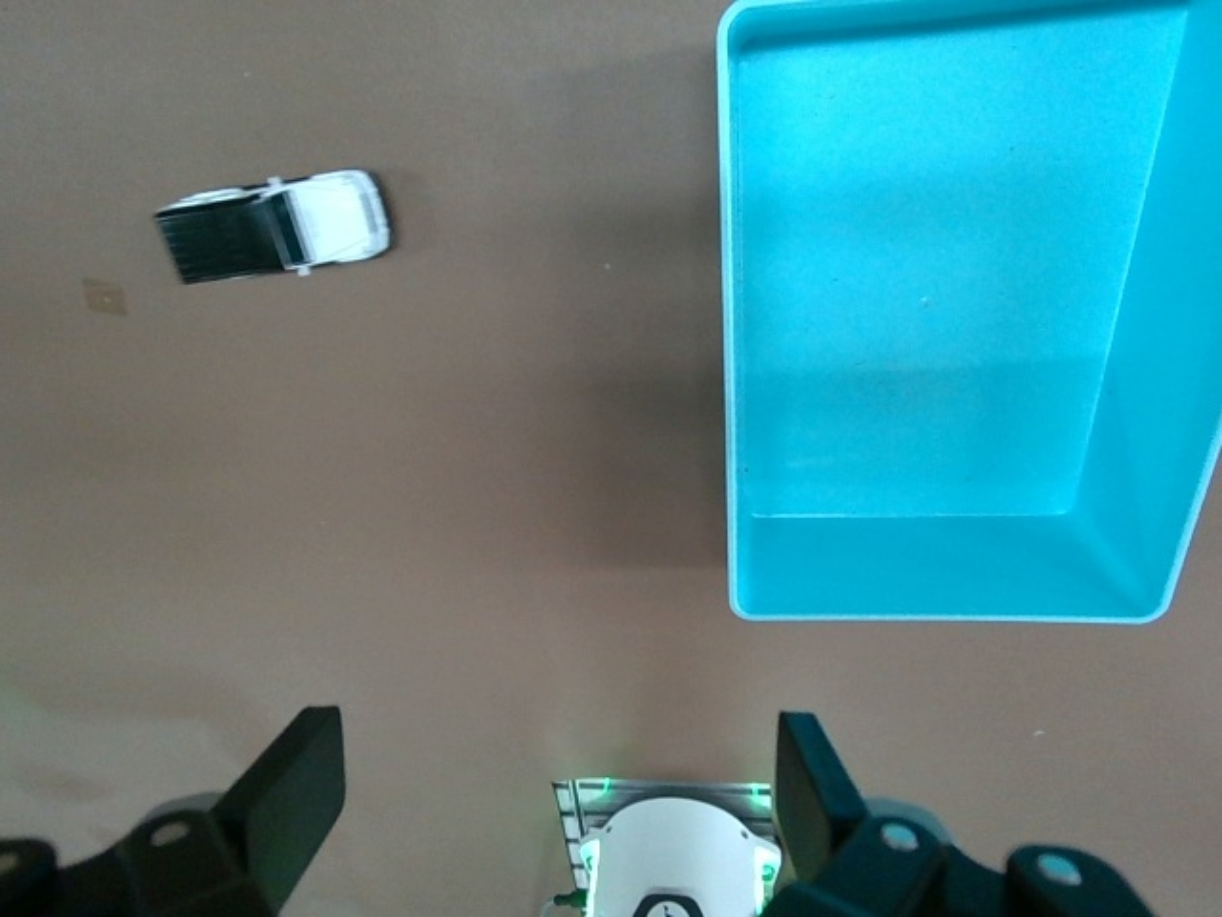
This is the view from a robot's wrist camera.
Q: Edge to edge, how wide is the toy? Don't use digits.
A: Fifty-four millimetres
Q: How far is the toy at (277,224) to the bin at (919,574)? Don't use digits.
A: Four hundred forty-one millimetres
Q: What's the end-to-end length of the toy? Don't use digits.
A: One hundred forty-four millimetres
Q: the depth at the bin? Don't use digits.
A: Four hundred fifty-four millimetres
